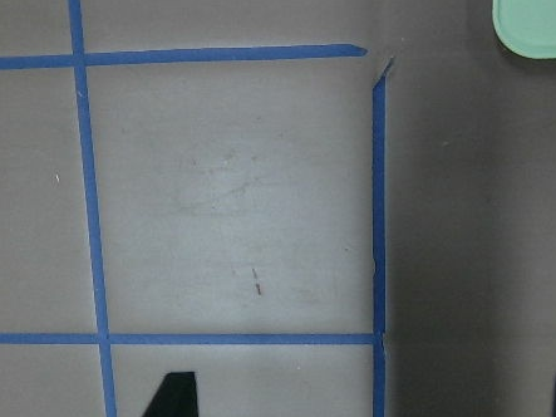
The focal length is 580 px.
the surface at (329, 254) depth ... 48cm
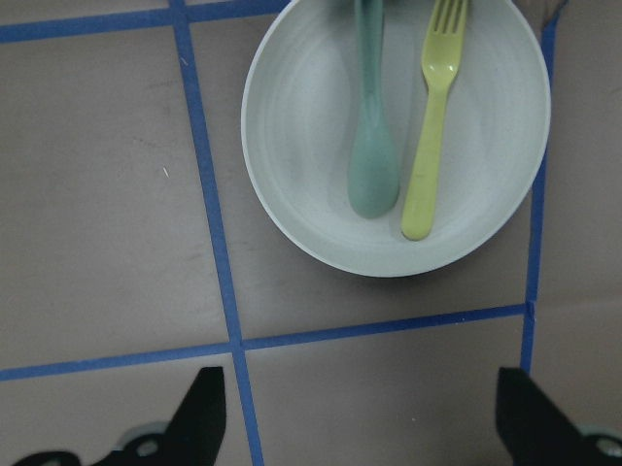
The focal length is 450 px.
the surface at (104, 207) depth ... 31cm
